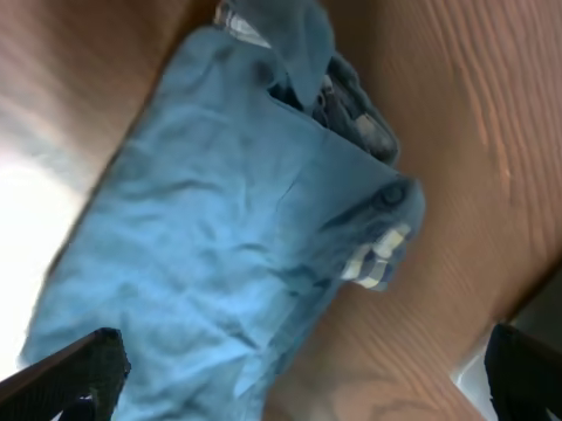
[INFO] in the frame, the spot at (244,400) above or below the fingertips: Below.
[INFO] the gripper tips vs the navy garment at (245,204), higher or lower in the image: Lower.
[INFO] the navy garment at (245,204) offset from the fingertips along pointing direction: 9.4cm.
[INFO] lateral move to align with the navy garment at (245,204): Left by 2.4cm.
